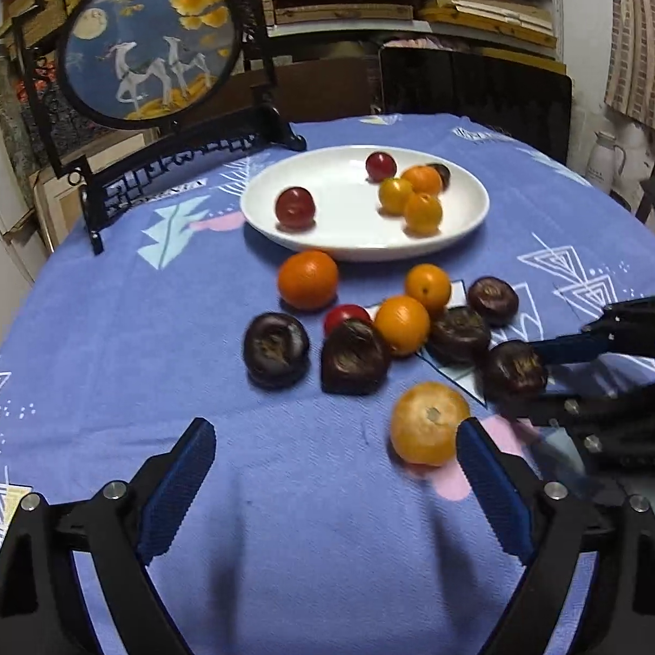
Operator: Where should a highlight box go to cover the orange fruit @ (427, 413), left or right?
Robot: right
Operator: If you rotated the image a full 360 degrees, which side of the dark fruit @ (274, 340) would the orange fruit @ (427, 413) be on, right or left?
Robot: right
Operator: To move the dark chestnut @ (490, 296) toward the frame edge it is already nearest, should the wrist yaw left or right?
Robot: left
Operator: Imagine a barrier running down the right edge of the frame. Which would be nearer to it sideways, the dark chestnut or the dark fruit @ (274, 340)?
Robot: the dark chestnut
